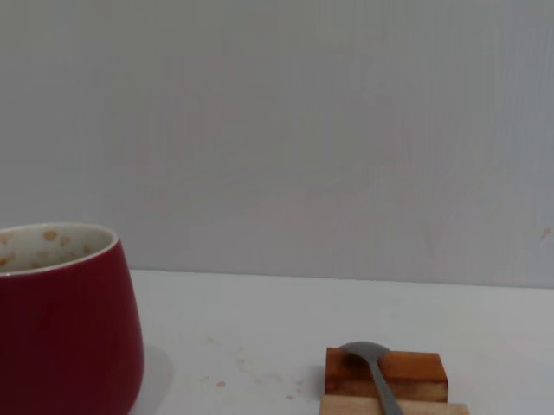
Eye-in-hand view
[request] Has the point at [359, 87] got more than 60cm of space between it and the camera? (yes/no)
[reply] no
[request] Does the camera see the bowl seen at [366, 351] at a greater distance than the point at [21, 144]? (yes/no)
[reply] no
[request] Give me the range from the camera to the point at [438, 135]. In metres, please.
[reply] 0.40m
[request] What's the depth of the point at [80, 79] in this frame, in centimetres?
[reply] 42cm
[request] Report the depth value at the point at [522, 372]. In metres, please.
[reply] 0.30m
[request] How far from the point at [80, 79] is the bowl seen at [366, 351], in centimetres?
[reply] 31cm
